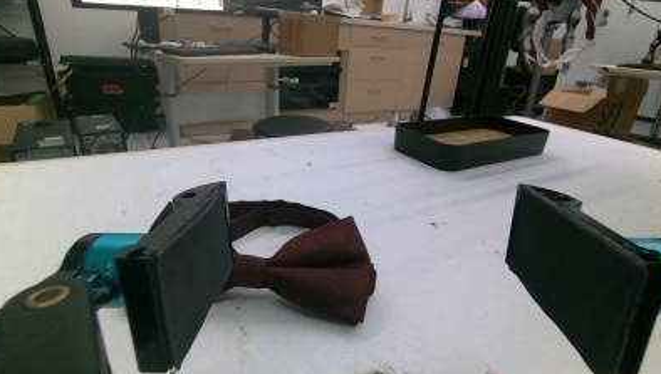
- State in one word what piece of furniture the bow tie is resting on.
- Table
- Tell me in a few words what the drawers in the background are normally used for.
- Storing things
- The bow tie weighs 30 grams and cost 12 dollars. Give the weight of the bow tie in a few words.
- 30 grams
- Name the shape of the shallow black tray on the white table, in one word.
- Rectangular
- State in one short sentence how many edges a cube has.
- A cube has twelve edges.
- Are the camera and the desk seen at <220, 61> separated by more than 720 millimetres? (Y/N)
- Y
